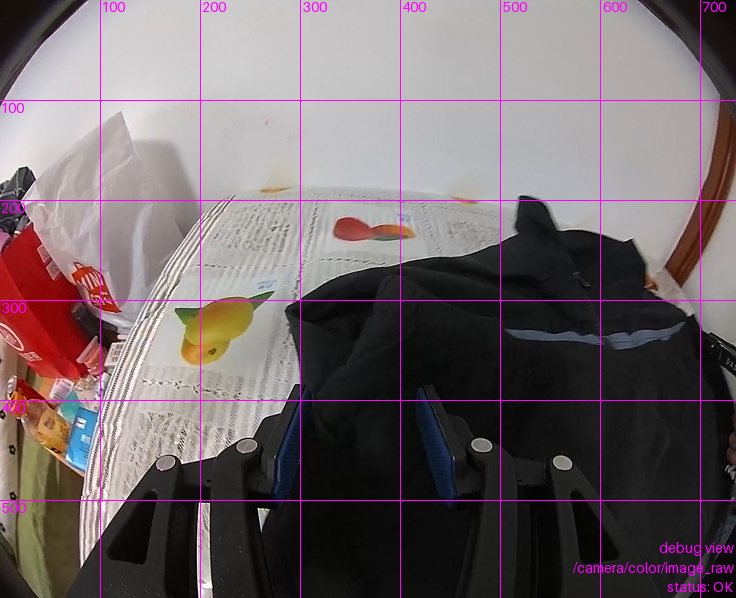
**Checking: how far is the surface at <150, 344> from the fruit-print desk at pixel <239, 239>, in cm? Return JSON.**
{"value_cm": 13.6}

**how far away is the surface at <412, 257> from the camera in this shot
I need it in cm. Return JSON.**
{"value_cm": 25.6}

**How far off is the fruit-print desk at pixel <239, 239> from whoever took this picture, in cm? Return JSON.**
{"value_cm": 25.8}

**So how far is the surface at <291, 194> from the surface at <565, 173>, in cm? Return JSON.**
{"value_cm": 39.4}

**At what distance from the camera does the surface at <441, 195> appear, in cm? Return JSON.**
{"value_cm": 34.8}

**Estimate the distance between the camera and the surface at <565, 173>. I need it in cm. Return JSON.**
{"value_cm": 30.2}

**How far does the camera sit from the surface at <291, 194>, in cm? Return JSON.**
{"value_cm": 32.0}

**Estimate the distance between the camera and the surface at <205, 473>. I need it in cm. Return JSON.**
{"value_cm": 6.7}

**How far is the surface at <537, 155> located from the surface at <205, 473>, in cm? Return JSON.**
{"value_cm": 45.6}

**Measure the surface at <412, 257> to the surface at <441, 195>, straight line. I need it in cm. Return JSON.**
{"value_cm": 15.5}

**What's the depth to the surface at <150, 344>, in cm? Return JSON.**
{"value_cm": 17.6}

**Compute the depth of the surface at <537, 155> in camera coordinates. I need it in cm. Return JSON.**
{"value_cm": 29.1}

